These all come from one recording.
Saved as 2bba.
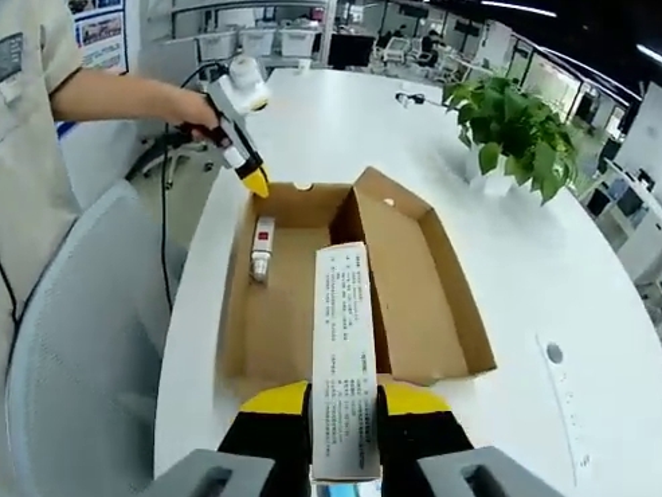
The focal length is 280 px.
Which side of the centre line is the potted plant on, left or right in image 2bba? right
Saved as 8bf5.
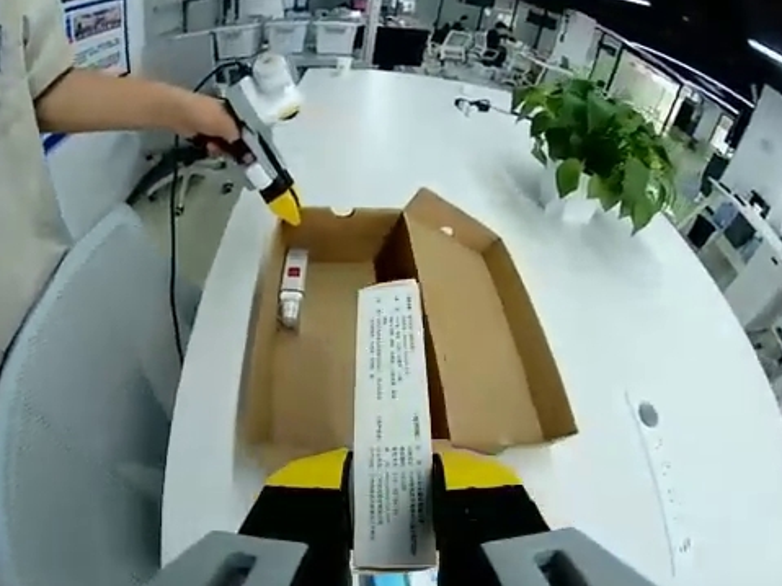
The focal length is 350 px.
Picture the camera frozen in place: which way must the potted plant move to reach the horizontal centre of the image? left
